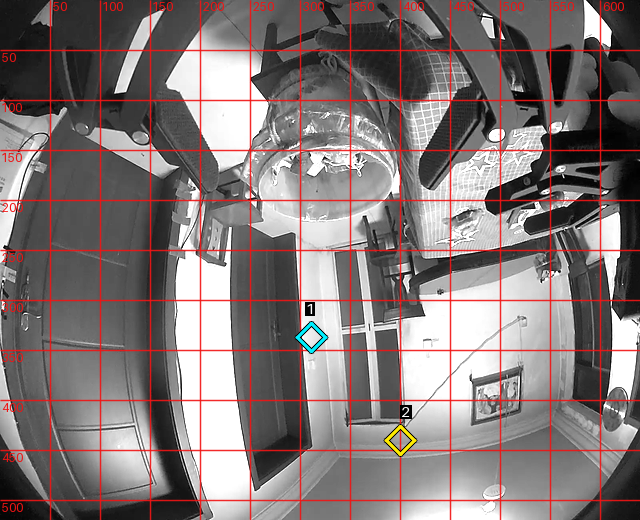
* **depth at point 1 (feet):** 8
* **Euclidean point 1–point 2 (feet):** 5
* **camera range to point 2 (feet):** 6
